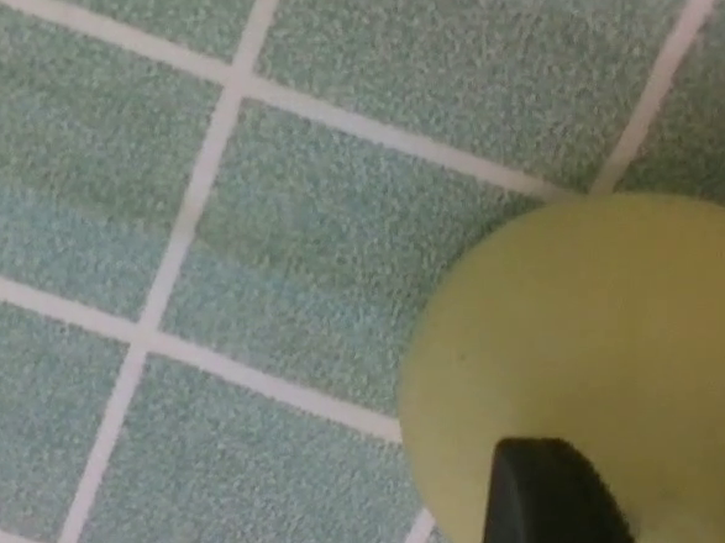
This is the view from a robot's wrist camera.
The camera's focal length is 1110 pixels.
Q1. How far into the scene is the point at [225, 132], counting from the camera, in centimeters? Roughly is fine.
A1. 14 centimeters

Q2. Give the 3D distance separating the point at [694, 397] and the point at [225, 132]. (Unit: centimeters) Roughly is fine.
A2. 6 centimeters

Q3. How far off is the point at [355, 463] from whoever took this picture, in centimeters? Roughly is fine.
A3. 16 centimeters

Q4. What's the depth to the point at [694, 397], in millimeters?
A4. 119 millimeters

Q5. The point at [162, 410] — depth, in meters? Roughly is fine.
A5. 0.16 meters

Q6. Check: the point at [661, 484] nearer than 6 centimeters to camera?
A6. no

